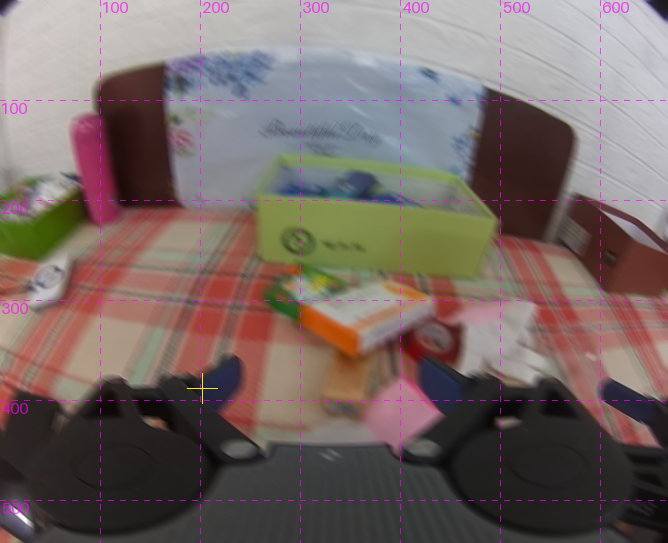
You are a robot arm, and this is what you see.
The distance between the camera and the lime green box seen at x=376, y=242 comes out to 34.4 cm.
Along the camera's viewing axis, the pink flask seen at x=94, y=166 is 37.3 cm out.
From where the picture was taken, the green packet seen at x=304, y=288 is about 31.1 cm away.
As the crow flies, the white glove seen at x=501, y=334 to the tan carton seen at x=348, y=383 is 15.4 cm.
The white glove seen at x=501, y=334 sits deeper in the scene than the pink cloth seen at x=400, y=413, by 4.0 cm.
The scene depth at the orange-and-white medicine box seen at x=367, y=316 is 24.9 cm.
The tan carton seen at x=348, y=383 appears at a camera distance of 22.2 cm.
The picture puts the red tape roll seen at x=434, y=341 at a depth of 27.0 cm.
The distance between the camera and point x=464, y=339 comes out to 24.9 cm.
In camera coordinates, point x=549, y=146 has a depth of 39.8 cm.
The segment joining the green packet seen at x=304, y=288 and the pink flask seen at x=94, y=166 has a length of 41.3 cm.
